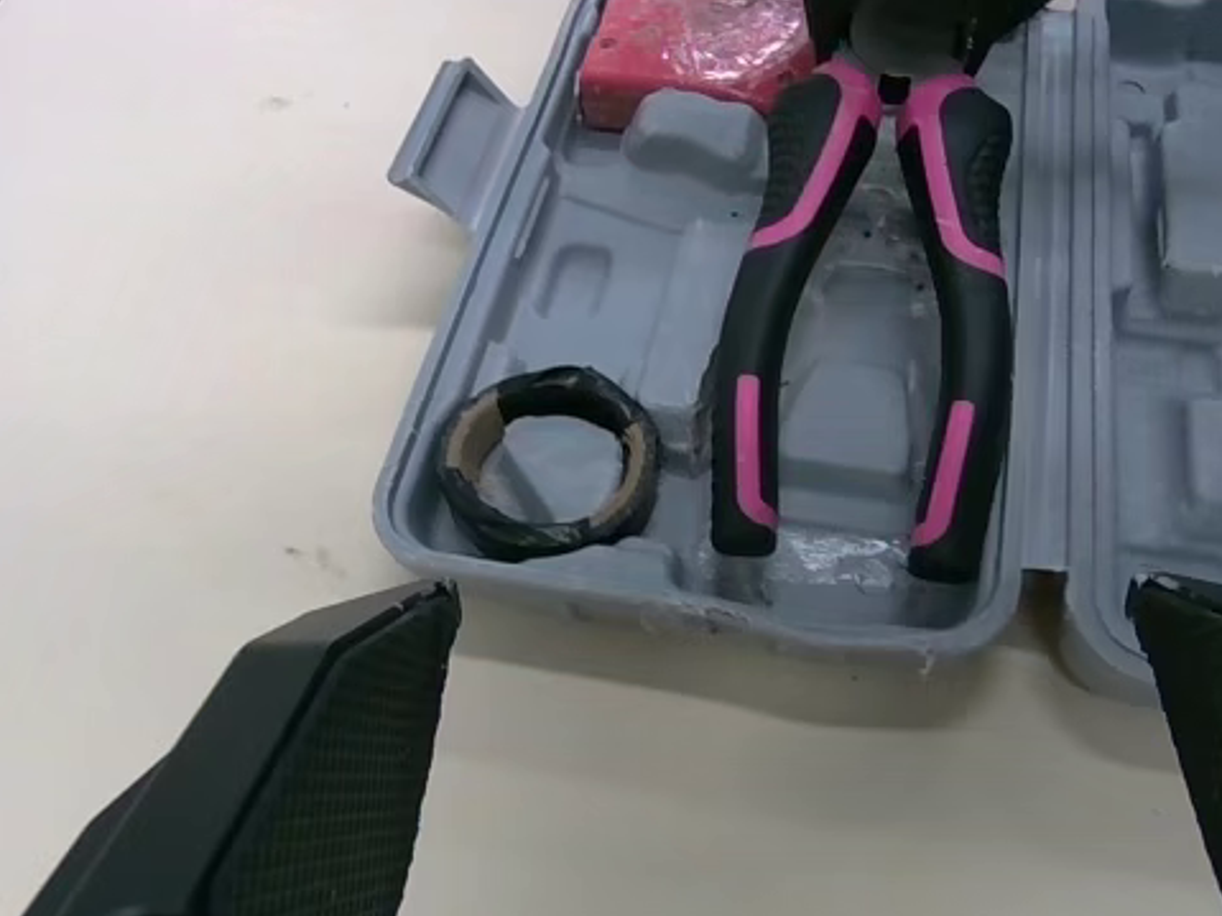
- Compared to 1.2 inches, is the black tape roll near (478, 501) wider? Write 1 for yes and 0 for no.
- 1
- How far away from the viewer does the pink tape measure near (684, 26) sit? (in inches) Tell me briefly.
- Approximately 10.2 inches.
